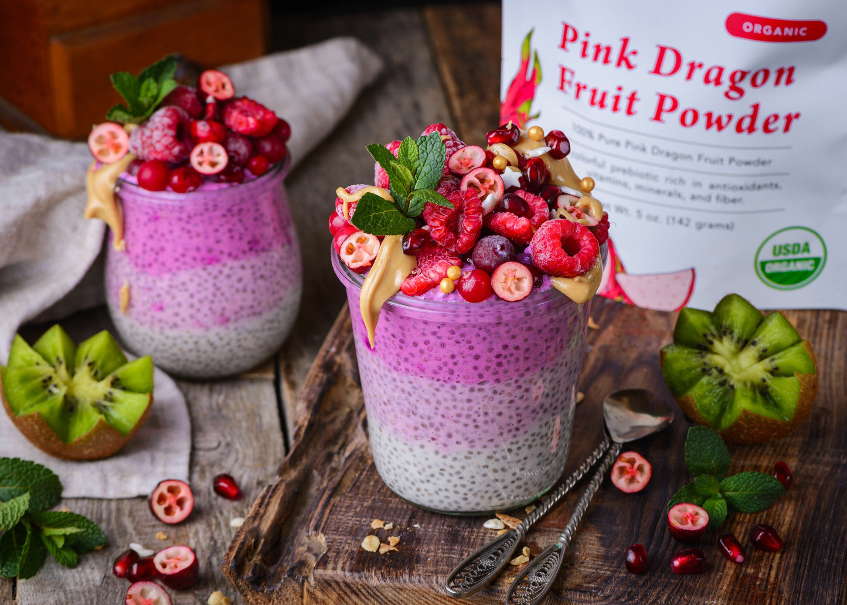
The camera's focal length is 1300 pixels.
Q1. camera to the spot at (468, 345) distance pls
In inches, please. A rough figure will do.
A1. 16

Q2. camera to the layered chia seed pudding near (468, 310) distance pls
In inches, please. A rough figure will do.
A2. 15

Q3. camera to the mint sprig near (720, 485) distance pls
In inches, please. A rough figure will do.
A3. 17

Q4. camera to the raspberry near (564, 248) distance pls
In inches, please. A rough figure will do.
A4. 16

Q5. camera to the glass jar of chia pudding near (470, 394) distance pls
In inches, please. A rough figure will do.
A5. 16

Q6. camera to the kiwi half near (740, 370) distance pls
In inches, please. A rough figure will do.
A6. 18

